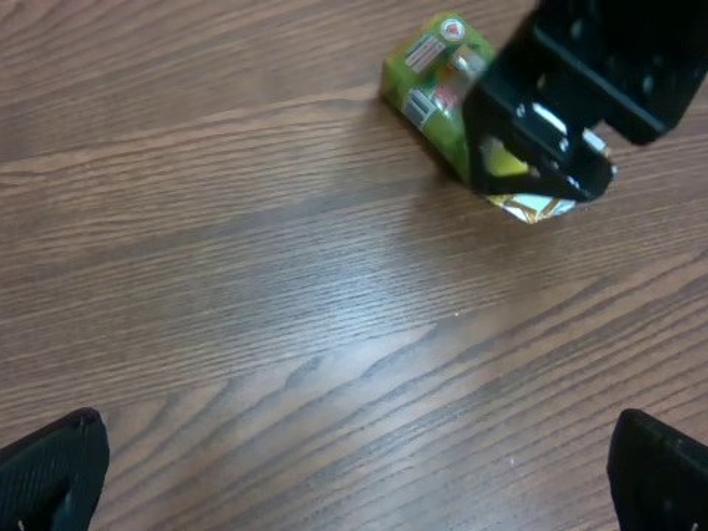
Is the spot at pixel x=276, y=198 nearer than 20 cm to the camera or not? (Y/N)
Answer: N
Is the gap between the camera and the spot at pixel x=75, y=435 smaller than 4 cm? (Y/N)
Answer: N
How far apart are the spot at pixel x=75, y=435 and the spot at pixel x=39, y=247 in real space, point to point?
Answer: About 24.0 cm
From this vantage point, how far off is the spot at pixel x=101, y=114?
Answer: About 29.9 cm
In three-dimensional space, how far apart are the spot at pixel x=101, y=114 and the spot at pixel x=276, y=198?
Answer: About 12.6 cm
